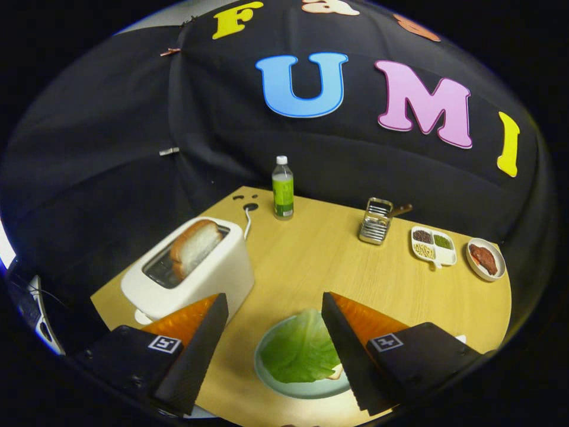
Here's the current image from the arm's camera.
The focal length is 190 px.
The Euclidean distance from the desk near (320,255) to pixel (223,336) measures 0.319 m.
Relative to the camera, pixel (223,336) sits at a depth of 0.277 m.
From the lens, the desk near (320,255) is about 0.480 m away.
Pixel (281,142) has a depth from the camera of 0.714 m.
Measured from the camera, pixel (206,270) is 0.223 m away.
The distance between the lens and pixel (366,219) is 0.519 m.
